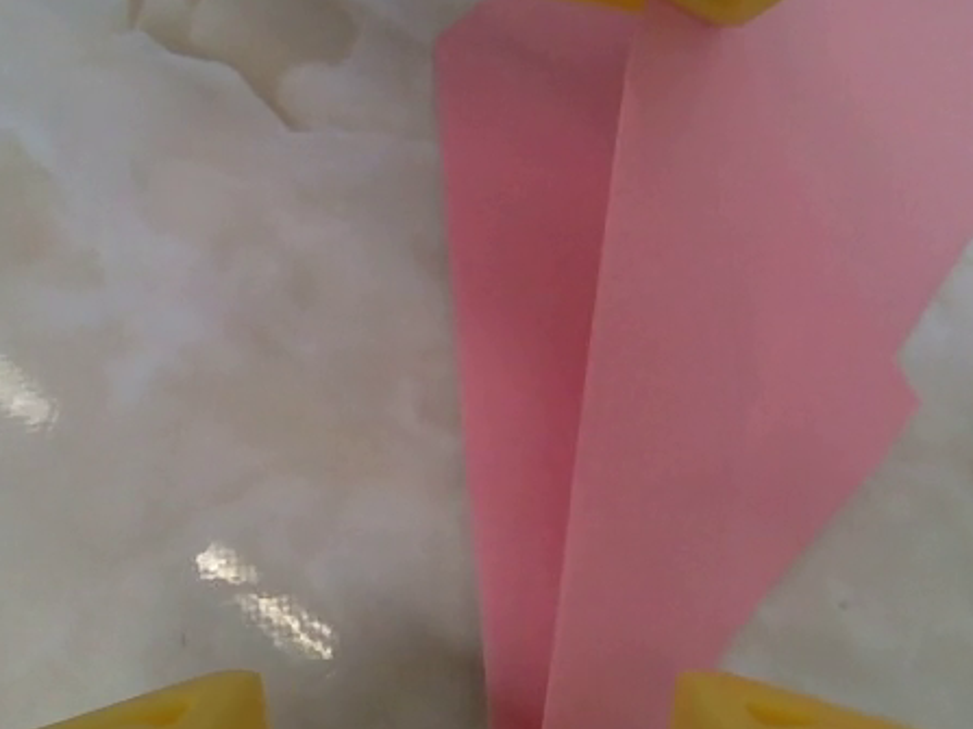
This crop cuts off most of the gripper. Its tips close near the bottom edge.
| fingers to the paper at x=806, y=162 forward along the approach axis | 7.4 cm |
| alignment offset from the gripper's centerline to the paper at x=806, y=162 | right by 5.6 cm; up by 4.5 cm |
